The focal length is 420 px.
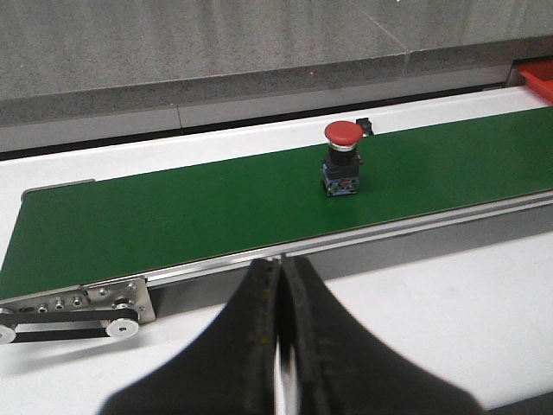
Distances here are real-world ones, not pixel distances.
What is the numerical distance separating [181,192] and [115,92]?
236mm

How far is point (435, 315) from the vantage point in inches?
16.39

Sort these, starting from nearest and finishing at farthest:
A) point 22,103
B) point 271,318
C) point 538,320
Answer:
point 271,318
point 538,320
point 22,103

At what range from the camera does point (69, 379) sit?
378 mm

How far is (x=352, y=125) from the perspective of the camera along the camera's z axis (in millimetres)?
413

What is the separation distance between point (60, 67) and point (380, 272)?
558 mm

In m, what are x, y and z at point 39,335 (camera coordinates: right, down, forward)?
(-0.204, 0.127, 0.367)

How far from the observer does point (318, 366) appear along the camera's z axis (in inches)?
2.64

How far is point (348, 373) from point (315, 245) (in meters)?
0.350

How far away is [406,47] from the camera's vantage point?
26.97 inches

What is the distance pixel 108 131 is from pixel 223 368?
64.7 centimetres

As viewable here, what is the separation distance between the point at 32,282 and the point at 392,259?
35.7cm

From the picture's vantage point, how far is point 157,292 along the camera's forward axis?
1.459ft

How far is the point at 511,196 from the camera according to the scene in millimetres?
442

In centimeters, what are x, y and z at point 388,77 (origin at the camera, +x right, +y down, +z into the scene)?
(18.1, -18.0, 69.1)

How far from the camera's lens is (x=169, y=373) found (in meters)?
0.065

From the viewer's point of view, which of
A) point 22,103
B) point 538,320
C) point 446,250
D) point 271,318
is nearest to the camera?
point 271,318

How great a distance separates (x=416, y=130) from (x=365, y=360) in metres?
0.511

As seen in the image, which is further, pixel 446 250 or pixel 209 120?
pixel 209 120

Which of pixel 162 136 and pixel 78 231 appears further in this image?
pixel 162 136

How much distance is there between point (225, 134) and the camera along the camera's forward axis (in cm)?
67.8

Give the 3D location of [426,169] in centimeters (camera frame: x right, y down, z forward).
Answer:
(16.9, -2.2, 48.0)
